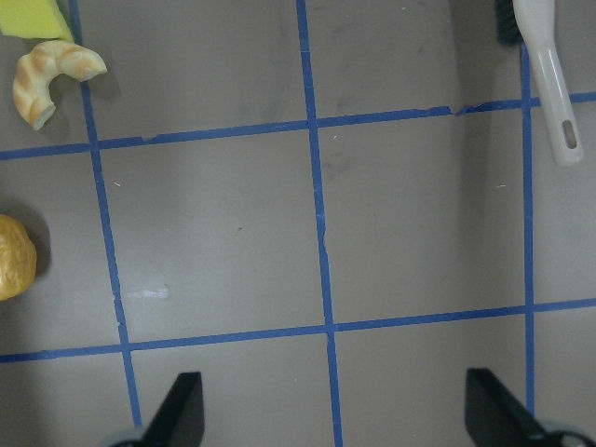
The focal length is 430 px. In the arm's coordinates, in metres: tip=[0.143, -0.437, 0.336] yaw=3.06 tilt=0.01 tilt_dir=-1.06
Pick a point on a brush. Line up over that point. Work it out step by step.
Brush: at (524, 20)
Spot straight below the gripper: (313, 249)
Offset right in the image ≈ 0.207 m
Offset up in the image ≈ 0.229 m
Image right, in the arm's axes = (cos(yaw), sin(yaw)) = (cos(3.06), sin(3.06)) = (-0.997, 0.082)
Image up, in the arm's axes = (-sin(yaw), cos(yaw)) = (-0.082, -0.997)
Move = offset right × image right + offset up × image up = 0.207 × (-0.997, 0.082) + 0.229 × (-0.082, -0.997) = (-0.225, -0.211) m
Goal = tip + move = (0.143, -0.437) + (-0.225, -0.211) = (-0.082, -0.648) m
Distance to move = √((-0.225)² + (-0.211)²) = 0.308 m
Lined up before the move (within 0.02 m)? 0.308 ≥ 0.02, so no
